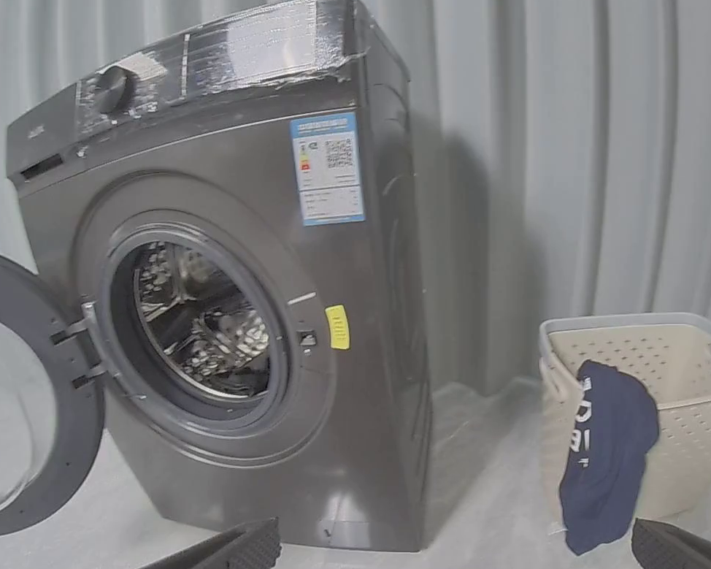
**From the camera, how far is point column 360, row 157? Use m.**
0.379 m.

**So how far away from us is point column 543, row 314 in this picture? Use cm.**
94.4 cm.

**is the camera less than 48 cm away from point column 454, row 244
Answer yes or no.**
No.

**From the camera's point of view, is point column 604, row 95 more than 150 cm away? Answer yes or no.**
No.

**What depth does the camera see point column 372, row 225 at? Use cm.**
40.2 cm.

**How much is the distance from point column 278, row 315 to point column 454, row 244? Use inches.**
23.7 in.

